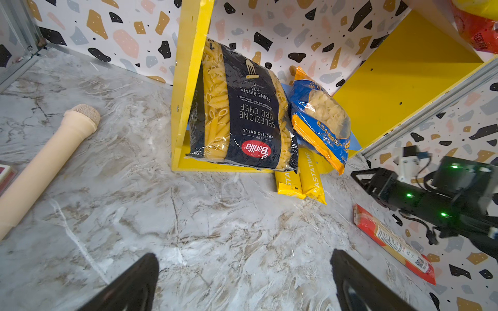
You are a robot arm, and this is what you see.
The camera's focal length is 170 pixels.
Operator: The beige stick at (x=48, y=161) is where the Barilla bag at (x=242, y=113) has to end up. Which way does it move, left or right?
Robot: Left
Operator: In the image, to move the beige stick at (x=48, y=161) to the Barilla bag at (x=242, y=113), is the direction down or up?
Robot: Up
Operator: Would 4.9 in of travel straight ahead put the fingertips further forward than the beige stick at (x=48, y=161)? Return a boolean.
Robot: False
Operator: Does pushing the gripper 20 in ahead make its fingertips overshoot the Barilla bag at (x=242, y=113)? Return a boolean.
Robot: True
